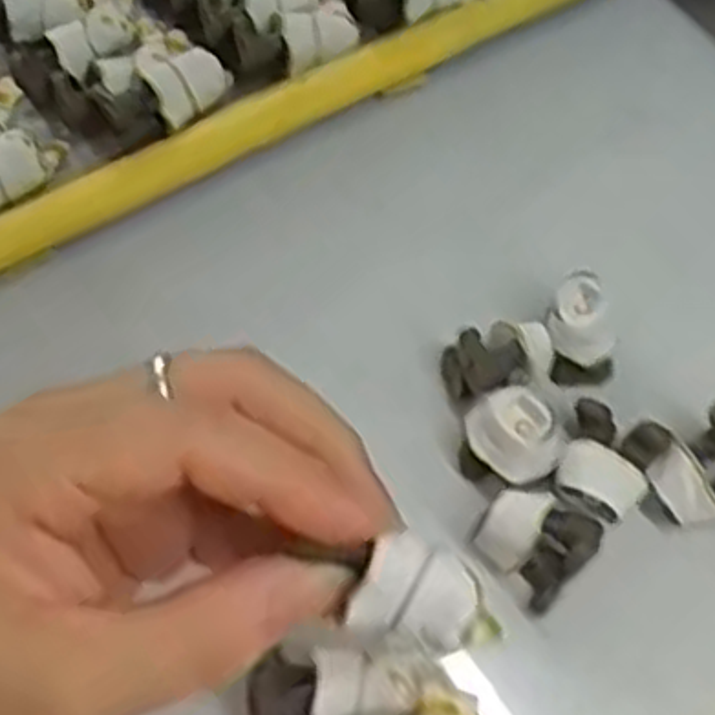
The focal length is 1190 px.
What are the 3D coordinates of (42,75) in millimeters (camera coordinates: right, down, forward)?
(-97, -87, 360)

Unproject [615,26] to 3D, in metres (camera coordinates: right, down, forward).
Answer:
(0.084, -0.108, 0.382)

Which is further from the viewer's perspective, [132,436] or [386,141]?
[386,141]

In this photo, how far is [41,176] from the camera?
1.157ft

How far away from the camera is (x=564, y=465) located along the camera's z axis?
0.31 metres

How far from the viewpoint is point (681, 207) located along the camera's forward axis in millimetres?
386

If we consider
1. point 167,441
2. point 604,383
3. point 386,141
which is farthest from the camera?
point 386,141

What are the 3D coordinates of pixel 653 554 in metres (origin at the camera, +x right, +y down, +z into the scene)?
(0.076, 0.050, 0.315)

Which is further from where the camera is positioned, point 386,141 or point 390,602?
point 386,141

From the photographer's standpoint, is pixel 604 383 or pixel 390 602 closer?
pixel 390 602

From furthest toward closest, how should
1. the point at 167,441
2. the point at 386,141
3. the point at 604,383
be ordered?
the point at 386,141
the point at 604,383
the point at 167,441

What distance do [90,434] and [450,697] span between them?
0.383ft

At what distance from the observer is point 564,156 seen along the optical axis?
38.2 cm

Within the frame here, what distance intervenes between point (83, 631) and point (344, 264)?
17.2 cm

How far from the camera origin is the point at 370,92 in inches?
14.37

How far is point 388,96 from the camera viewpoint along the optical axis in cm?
36.7

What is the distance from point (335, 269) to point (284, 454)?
0.14 meters

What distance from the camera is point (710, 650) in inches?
12.12

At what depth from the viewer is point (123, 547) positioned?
0.864ft

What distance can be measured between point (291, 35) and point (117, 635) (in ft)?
0.67

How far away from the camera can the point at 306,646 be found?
0.29 metres

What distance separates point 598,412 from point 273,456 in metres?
0.12

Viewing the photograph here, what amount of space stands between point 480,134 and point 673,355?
91mm
